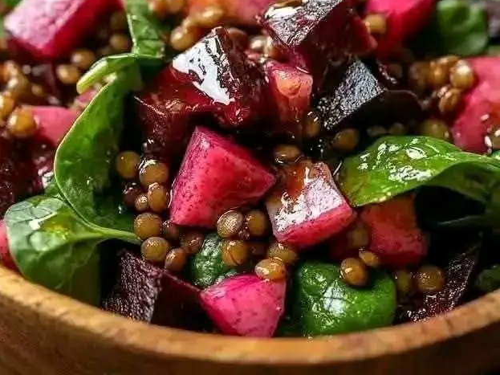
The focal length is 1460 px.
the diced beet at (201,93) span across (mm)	18
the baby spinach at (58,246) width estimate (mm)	23
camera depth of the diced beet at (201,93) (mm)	306
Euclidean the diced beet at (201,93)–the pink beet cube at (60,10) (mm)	55
